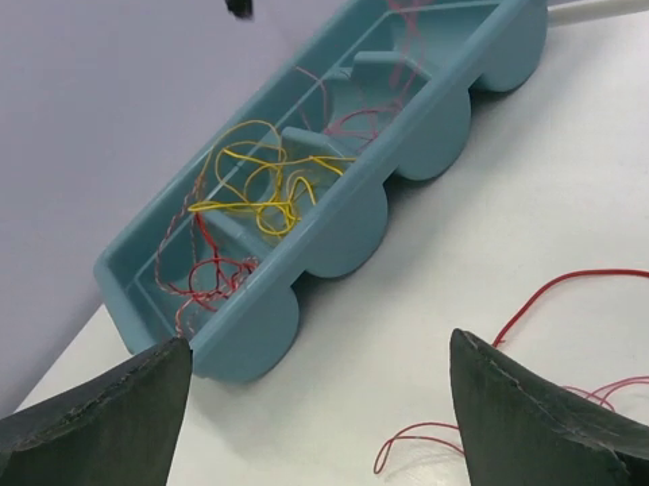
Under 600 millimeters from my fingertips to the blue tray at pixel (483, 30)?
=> Yes
